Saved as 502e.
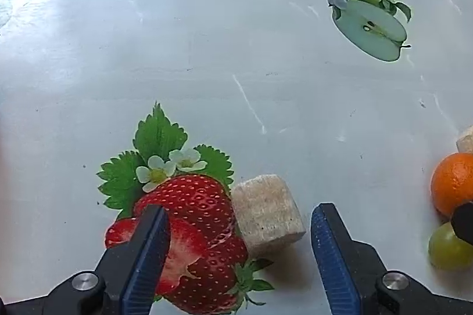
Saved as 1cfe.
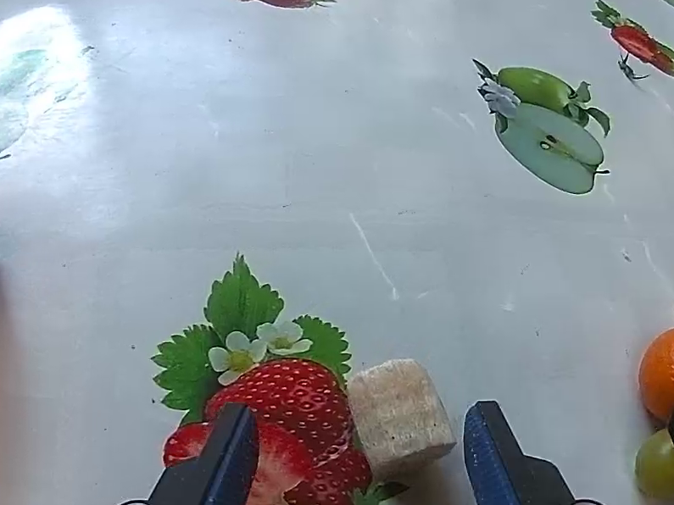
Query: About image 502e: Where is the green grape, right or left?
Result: right
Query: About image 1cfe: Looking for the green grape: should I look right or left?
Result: right
